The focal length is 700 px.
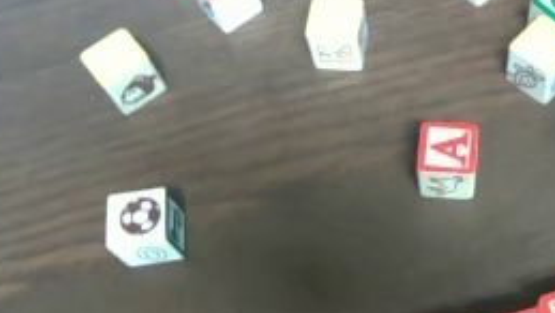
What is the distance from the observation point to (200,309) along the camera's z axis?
37.0 cm

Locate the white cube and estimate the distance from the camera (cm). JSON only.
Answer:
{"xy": [142, 226], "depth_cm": 36.5}

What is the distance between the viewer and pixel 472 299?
339 millimetres

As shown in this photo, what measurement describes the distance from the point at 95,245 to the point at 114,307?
3.9 cm

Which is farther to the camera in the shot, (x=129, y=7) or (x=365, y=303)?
(x=129, y=7)

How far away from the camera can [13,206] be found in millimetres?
426

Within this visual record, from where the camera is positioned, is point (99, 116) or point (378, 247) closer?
point (378, 247)

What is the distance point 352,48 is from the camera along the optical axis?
40.4cm

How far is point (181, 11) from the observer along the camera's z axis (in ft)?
1.55

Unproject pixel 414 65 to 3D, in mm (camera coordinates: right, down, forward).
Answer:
(83, -54, 416)

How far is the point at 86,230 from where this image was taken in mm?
408

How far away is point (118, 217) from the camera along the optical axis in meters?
0.37

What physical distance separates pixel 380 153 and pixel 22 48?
0.24 meters

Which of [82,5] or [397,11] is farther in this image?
[82,5]

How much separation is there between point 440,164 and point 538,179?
0.06 m

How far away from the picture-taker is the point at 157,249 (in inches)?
14.50

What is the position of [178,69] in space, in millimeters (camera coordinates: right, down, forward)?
(-56, -51, 450)

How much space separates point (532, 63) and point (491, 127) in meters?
0.04
